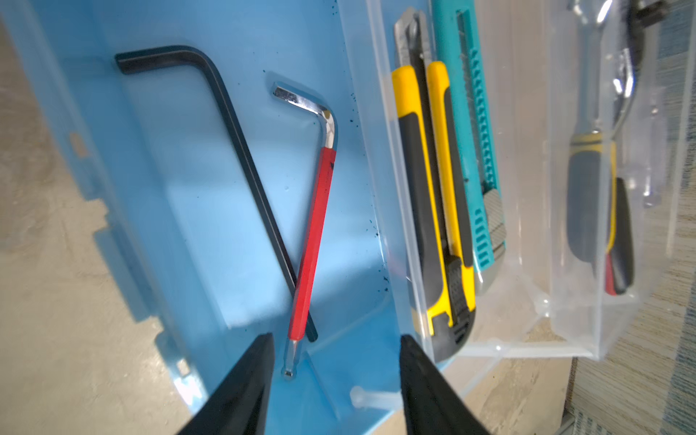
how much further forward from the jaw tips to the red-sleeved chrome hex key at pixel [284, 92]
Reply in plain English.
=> The gripper's remaining advance to be level with the red-sleeved chrome hex key at pixel [284, 92] is 0.114 m.
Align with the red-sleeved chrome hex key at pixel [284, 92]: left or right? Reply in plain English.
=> Horizontally, the red-sleeved chrome hex key at pixel [284, 92] is offset from the gripper to the left.
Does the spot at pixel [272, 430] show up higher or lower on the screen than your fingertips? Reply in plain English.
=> The spot at pixel [272, 430] is lower in the image.
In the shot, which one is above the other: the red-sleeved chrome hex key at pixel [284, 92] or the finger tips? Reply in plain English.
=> The red-sleeved chrome hex key at pixel [284, 92] appears above the finger tips in the shot.
